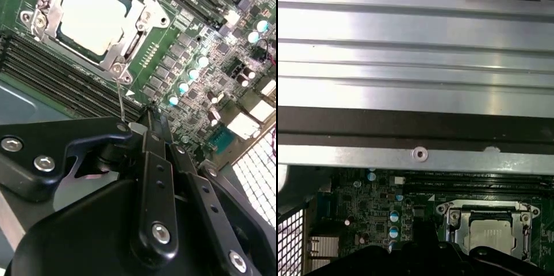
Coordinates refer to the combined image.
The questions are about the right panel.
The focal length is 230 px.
<question>depth from camera for the cpu at 493,236
[A] 22 cm
[B] 45 cm</question>
<answer>A</answer>
<question>What's the distance from my viewpoint to the point at 315,215?
[A] 10 cm
[B] 20 cm</question>
<answer>B</answer>
<question>What's the as-the-crow-flies distance from the point at 493,166 to the cpu at 493,236?
[A] 17 cm
[B] 10 cm</question>
<answer>A</answer>
<question>I need to know: is the point at 420,131 nearer the camera than the point at 317,65 is?
[A] No
[B] Yes</question>
<answer>B</answer>
<question>the point at 493,166 vs the point at 396,237, which is further away
[A] the point at 493,166
[B] the point at 396,237</question>
<answer>B</answer>
<question>The point at 327,23 is how far from the camera?
[A] 13 cm
[B] 23 cm</question>
<answer>B</answer>
